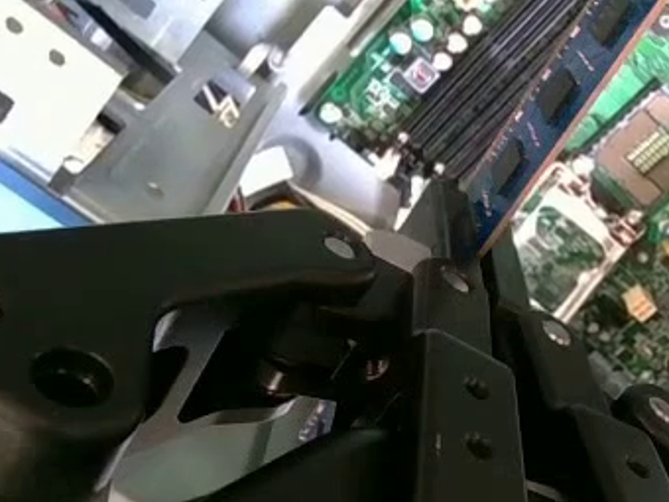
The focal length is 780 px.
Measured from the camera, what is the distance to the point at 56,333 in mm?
76

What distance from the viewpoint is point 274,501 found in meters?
0.07

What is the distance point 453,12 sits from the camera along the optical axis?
0.977 ft

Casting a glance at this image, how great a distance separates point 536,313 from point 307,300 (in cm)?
4.2

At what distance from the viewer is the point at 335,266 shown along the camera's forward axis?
0.344ft

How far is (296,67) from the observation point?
0.32 m

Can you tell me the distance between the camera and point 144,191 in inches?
8.49

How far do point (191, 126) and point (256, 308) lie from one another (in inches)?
6.78

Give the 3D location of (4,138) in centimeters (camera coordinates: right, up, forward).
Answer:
(-7.4, 2.5, 18.6)

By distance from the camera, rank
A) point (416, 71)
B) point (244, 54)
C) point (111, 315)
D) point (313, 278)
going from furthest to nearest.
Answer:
point (244, 54) > point (416, 71) > point (313, 278) > point (111, 315)

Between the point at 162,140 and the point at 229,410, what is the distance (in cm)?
15.0

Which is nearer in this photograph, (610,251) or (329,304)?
(329,304)

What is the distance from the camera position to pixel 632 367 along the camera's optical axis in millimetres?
371

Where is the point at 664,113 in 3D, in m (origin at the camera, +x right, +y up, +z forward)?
(0.135, 0.057, 0.305)

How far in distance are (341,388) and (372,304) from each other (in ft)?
0.04

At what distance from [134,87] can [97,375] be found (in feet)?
0.84

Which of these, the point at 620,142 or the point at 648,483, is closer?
the point at 648,483

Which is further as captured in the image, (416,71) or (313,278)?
(416,71)

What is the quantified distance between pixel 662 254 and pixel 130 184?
0.24 metres

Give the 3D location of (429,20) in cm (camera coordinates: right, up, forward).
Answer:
(3.7, 8.9, 29.9)

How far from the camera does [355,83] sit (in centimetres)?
31.9

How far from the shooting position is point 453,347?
96 mm

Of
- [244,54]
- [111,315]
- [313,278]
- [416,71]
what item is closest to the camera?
[111,315]
